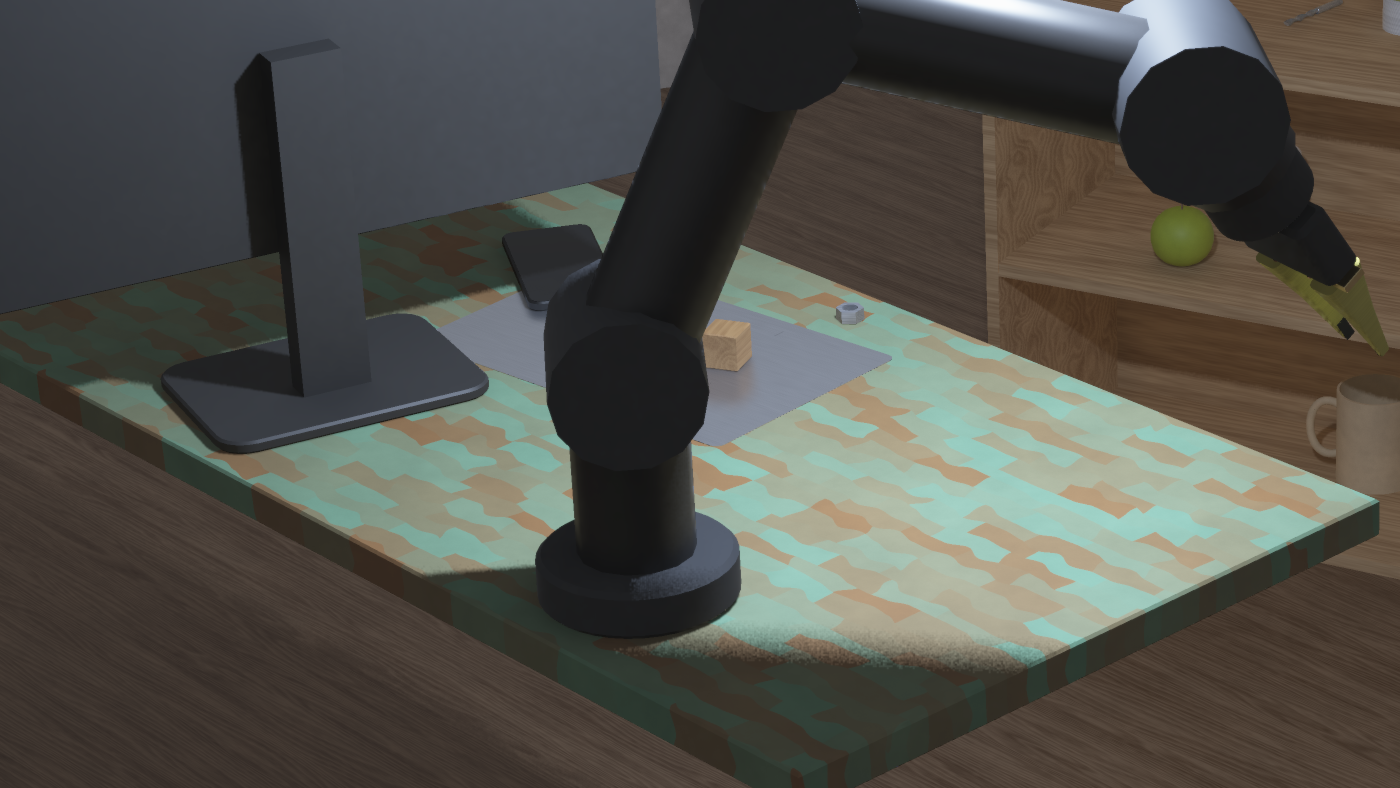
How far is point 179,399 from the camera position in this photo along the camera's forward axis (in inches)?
126.69

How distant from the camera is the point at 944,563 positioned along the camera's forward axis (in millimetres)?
2921

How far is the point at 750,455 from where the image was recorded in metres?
3.10

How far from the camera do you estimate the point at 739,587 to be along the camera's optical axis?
288.7 cm

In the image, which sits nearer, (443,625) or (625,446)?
(625,446)

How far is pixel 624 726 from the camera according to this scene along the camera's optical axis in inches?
179.60

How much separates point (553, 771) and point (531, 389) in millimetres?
1322

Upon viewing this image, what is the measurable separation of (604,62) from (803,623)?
23.09 inches

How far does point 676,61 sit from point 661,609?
140.38 inches

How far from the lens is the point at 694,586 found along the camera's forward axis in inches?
111.72

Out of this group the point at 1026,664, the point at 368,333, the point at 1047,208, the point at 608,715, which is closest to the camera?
the point at 1026,664

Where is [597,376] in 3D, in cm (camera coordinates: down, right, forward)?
(-1.1, -6.7, 277.1)

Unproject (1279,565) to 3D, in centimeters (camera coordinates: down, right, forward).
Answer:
(11.9, 40.1, 292.4)

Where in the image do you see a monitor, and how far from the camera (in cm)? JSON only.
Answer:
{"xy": [299, 168], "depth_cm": 313.4}

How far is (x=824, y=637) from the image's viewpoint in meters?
2.83

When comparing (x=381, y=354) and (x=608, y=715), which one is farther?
(x=608, y=715)

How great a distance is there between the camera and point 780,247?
5.76 m

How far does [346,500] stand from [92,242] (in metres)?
0.27

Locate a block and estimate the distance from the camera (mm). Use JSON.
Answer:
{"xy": [727, 344], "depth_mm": 3223}
